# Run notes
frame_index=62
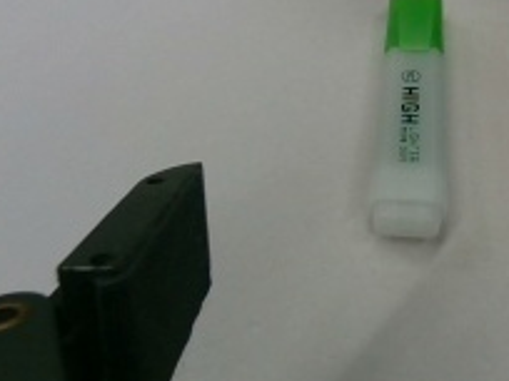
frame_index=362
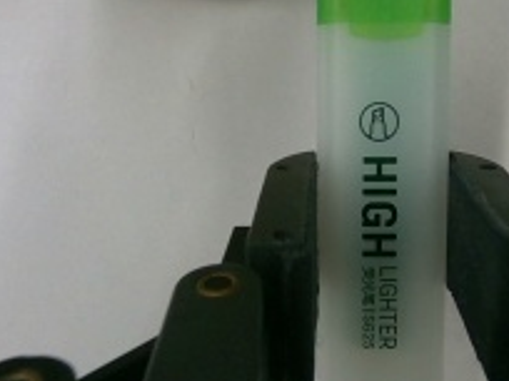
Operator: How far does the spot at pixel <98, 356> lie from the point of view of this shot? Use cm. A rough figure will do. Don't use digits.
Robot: nineteen centimetres
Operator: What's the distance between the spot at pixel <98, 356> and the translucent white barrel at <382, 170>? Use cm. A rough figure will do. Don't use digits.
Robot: fourteen centimetres
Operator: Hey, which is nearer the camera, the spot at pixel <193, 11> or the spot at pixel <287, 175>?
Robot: the spot at pixel <287, 175>
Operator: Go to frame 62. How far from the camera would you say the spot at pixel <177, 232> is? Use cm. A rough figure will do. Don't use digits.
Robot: nine centimetres
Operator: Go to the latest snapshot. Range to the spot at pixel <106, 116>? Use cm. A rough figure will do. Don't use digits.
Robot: twenty centimetres
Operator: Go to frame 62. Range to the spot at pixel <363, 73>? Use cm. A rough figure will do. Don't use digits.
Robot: twenty-three centimetres
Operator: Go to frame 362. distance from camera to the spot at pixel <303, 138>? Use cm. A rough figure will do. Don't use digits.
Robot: eighteen centimetres
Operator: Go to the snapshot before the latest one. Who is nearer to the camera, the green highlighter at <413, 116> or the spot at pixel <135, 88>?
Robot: the green highlighter at <413, 116>
